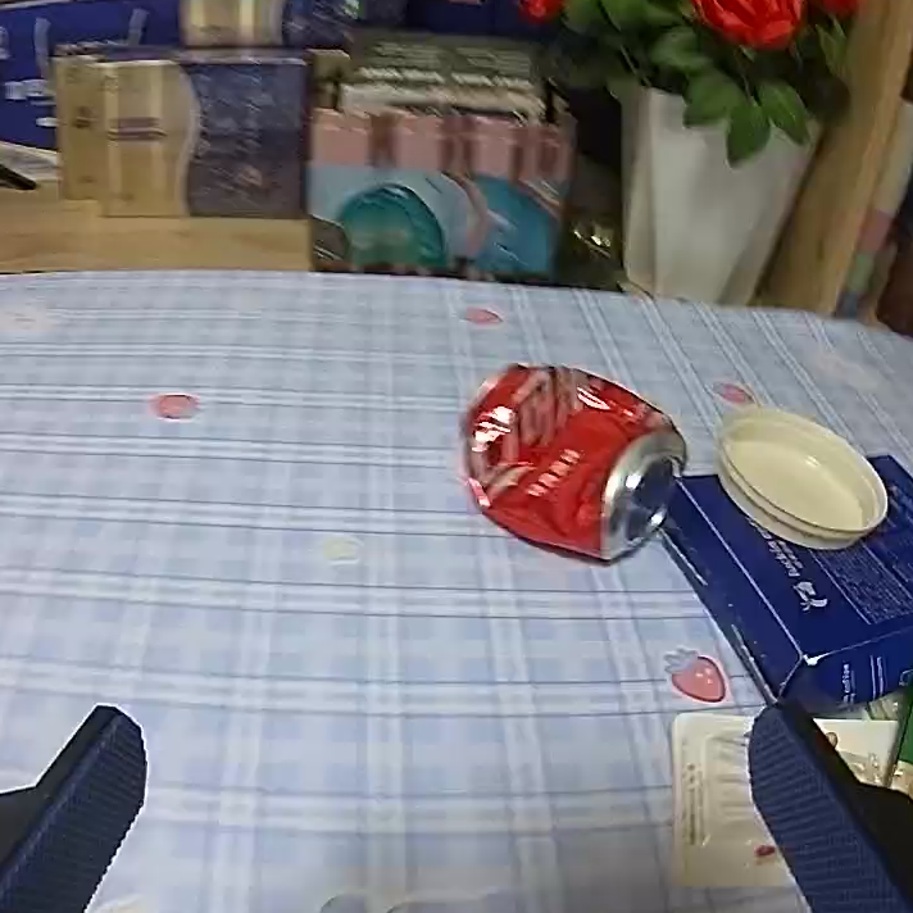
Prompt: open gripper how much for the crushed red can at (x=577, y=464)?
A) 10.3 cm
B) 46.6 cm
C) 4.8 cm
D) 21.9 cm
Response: A

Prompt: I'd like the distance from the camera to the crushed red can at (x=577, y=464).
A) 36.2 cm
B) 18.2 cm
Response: A

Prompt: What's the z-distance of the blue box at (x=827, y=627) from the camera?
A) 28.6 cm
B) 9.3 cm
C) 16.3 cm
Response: A

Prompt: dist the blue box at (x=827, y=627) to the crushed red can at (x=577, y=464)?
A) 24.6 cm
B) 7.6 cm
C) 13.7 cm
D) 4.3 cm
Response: C

